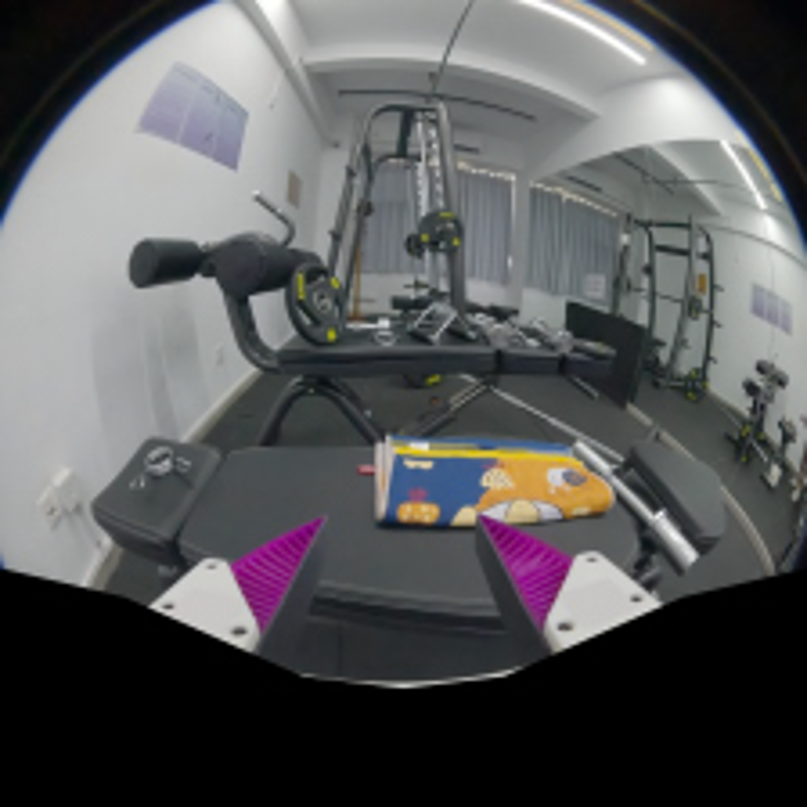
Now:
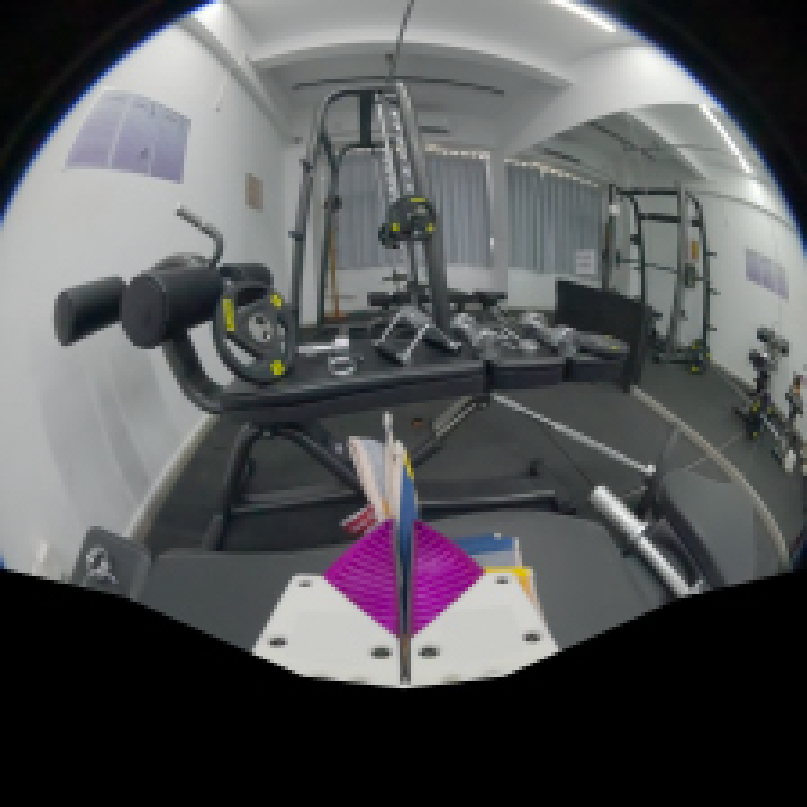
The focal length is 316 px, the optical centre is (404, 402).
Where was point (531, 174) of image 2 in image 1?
[553, 199]
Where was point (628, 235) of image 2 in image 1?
[640, 265]
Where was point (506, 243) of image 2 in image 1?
[523, 263]
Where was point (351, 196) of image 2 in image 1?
[381, 203]
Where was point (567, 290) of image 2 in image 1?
[575, 310]
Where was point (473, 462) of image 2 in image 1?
hidden
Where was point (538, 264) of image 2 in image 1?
[552, 286]
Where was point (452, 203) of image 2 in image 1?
[475, 220]
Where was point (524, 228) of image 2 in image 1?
[541, 250]
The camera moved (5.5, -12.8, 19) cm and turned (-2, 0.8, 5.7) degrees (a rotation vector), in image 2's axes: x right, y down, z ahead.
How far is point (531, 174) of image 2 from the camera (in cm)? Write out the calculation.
Same point in image 1: (553, 199)
Lens distortion: too large to triangulate
Depth by eye: about 379.2 cm
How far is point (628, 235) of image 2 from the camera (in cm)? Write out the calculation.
Same point in image 1: (640, 265)
Lens distortion: too large to triangulate
Depth by eye: about 370.7 cm
